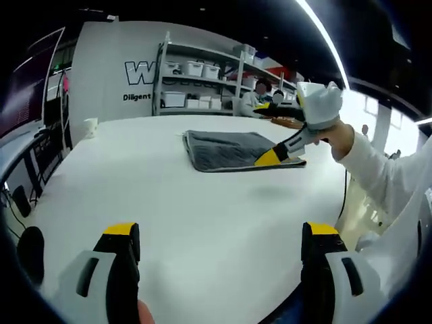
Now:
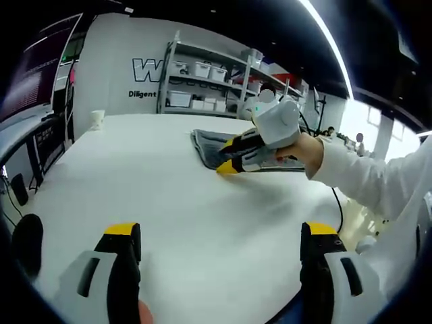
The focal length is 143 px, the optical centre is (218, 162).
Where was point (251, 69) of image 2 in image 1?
[244, 65]
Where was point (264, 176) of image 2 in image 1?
[258, 174]
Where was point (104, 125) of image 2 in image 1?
[99, 132]
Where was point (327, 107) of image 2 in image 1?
hidden
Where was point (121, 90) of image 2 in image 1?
[116, 95]
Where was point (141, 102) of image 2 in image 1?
[136, 105]
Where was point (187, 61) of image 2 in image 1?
[179, 60]
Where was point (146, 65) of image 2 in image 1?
[139, 68]
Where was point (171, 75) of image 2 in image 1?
[164, 76]
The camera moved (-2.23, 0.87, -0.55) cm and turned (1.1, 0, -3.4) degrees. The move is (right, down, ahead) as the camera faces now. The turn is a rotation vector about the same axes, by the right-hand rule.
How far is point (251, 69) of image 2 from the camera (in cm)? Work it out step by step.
Match in image 1: (244, 65)
Lens distortion: too large to triangulate
Depth: about 258.3 cm
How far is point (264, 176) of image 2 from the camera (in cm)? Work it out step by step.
Match in image 1: (258, 174)
Lens distortion: small
With the camera's turn undone = (258, 174) rotated by (-1.1, 0, 3.4) degrees = (257, 179)
Disparity in x = 257 - 264 = -7 px, too small to triangulate
Depth: about 33.6 cm
